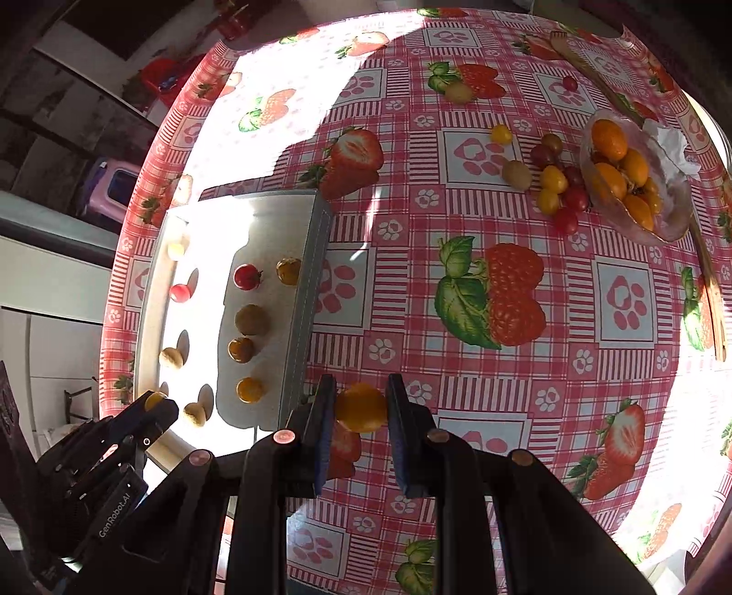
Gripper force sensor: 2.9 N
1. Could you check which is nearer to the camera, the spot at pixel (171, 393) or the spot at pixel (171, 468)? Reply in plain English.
The spot at pixel (171, 468), it seems.
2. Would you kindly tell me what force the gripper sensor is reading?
The gripper force sensor is reading 2.9 N.
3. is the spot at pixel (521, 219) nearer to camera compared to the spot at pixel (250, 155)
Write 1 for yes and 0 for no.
1
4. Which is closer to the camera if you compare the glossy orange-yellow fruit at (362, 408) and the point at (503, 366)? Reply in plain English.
It looks like the glossy orange-yellow fruit is nearer.
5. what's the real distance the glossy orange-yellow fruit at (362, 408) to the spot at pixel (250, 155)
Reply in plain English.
Looks like 0.308 m.
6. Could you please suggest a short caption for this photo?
Gripper sorting small fruits on a patterned tablecloth
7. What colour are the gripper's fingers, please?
The gripper's fingers are black.
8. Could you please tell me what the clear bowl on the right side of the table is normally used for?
Holding or serving food
